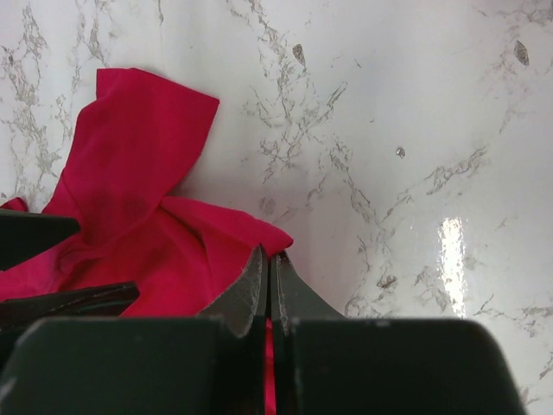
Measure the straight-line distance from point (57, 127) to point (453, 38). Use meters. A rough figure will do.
0.33 m
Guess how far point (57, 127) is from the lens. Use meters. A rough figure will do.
0.32 m
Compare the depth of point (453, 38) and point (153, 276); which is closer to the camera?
point (453, 38)
